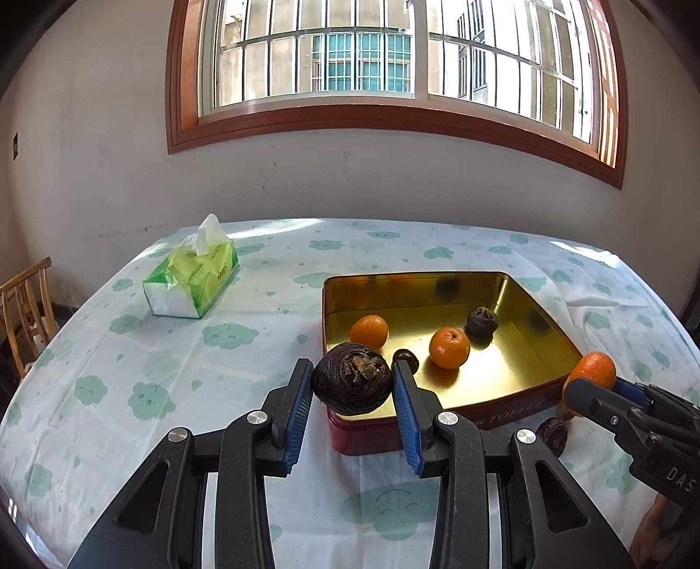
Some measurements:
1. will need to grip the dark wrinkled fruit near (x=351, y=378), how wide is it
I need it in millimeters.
33 millimeters
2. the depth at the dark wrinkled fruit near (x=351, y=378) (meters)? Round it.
0.11 meters
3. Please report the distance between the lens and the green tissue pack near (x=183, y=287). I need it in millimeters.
280 millimeters
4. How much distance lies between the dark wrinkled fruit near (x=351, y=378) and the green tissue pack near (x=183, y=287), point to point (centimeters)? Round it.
27 centimeters
